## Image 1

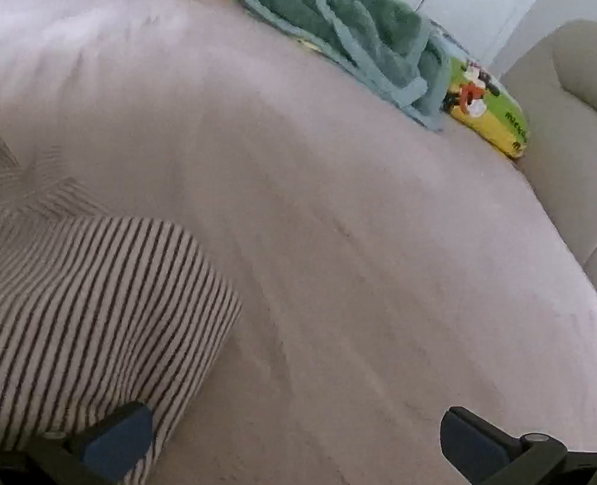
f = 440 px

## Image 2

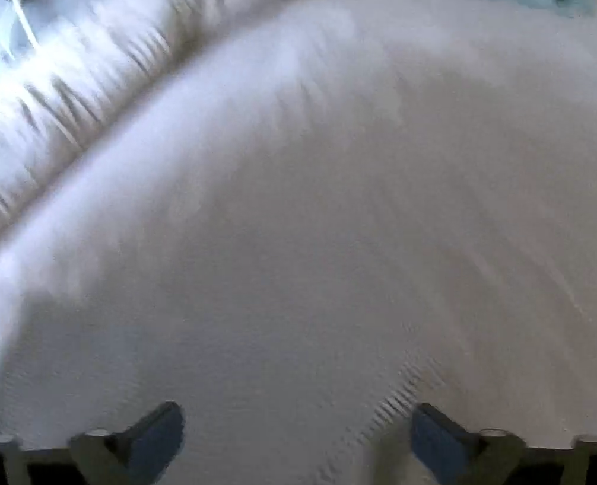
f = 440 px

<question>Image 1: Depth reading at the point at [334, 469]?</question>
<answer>around 15.1 centimetres</answer>
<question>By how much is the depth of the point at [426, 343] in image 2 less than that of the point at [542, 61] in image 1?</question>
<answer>82.5 centimetres</answer>
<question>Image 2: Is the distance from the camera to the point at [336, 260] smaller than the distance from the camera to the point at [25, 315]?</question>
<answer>yes</answer>
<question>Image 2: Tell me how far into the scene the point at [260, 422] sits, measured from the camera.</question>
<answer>around 23.1 centimetres</answer>
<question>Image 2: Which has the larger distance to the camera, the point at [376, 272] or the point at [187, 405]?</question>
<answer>the point at [376, 272]</answer>
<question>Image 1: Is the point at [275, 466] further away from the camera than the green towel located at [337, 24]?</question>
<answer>no</answer>
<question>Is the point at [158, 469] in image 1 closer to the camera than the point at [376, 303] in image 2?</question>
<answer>yes</answer>
